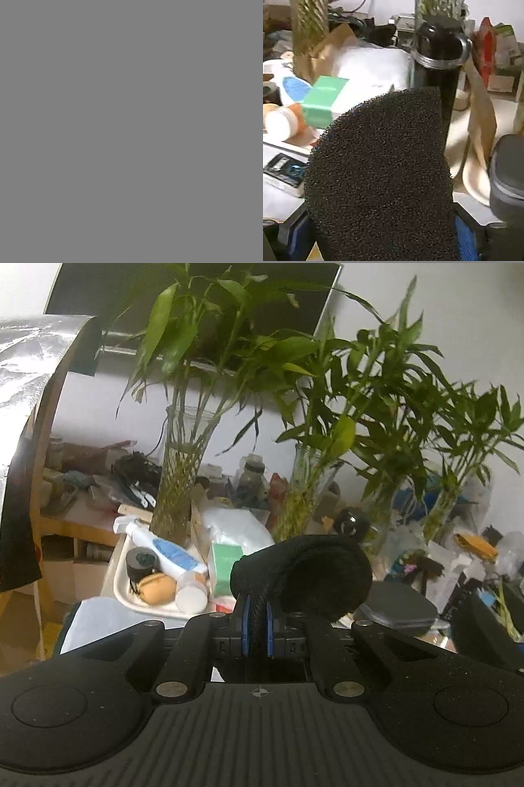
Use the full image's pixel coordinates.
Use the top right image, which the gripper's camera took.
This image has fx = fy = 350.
Question: Estimate the true distance between the black flask at <441, 63> and the green box at <324, 101>. Report lengths in m. Reply in plain English.
Answer: Going straight from the black flask at <441, 63> to the green box at <324, 101> covers 0.212 m.

Question: How far away does the black half-round foam sponge at <382, 193> sit from the point where this was shot? Report lengths in m. Reply in plain English.
Answer: The distance between the lens and the black half-round foam sponge at <382, 193> is 0.105 m.

Question: Which of these two is further from the camera: the black flask at <441, 63>, the green box at <324, 101>? Reply in plain English.
Answer: Between the black flask at <441, 63> and the green box at <324, 101>, the object deeper in the scene is the green box.

Question: what length is the green box at <324, 101>
Report lengths in m. Reply in plain English.
Answer: The actual length of the green box at <324, 101> is close to 0.095 m.

